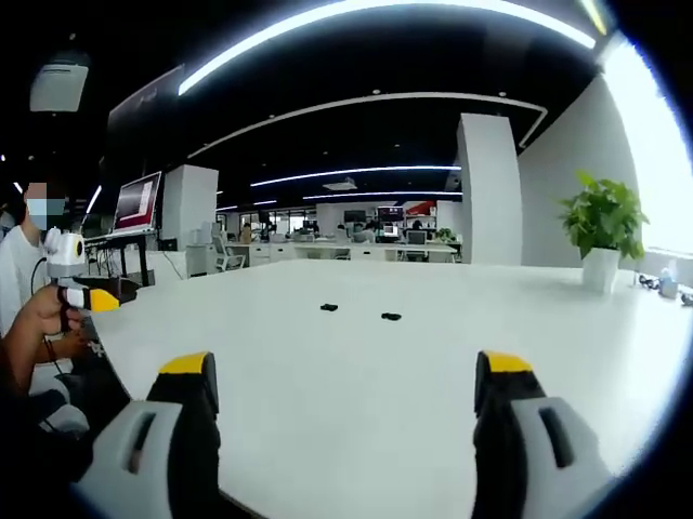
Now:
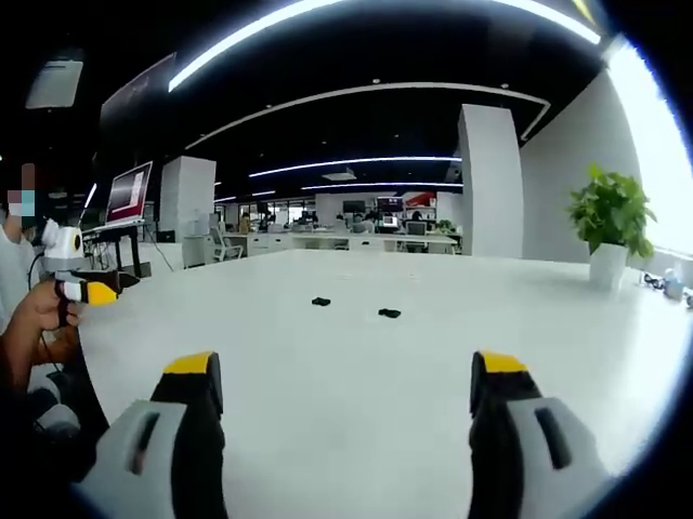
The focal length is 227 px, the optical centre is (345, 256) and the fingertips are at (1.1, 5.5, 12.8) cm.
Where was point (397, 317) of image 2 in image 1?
[398, 320]
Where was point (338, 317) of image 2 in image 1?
[340, 322]
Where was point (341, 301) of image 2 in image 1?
[344, 306]
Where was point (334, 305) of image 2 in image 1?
[338, 310]
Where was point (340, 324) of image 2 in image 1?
[342, 329]
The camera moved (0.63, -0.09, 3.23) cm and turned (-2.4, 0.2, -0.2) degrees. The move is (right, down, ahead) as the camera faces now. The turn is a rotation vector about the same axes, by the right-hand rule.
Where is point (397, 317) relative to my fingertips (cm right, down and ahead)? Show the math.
Same point in image 1: (398, 320)
Lens distortion: small
Corrected for the turn = (398, 320) rotated by (2.4, -0.2, 0.2) degrees = (396, 310)
Parallax in y = 310 - 317 = -7 px, too small to triangulate
Depth ≈ 31.8 cm
Right of the camera ≈ 7.7 cm
Down from the camera ≈ 9.0 cm
Offset = (right, down, depth) - fingertips = (7.7, 9.0, 31.8) - (1.1, 5.5, 12.8) = (6.6, 3.5, 19.0) cm
Between the fingers? no
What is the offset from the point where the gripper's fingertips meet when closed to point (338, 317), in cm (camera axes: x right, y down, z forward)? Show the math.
Same point in image 1: (340, 322)
Lens distortion: small
Corrected for the turn = (340, 322) rotated by (2.4, -0.2, 0.2) degrees = (339, 312)
Parallax in y = 312 - 317 = -5 px, too small to triangulate
Depth ≈ 32.5 cm
Right of the camera ≈ -1.0 cm
Down from the camera ≈ 9.0 cm
Offset = (right, down, depth) - fingertips = (-1.0, 9.0, 32.5) - (1.1, 5.5, 12.8) = (-2.1, 3.5, 19.7) cm
Between the fingers? no
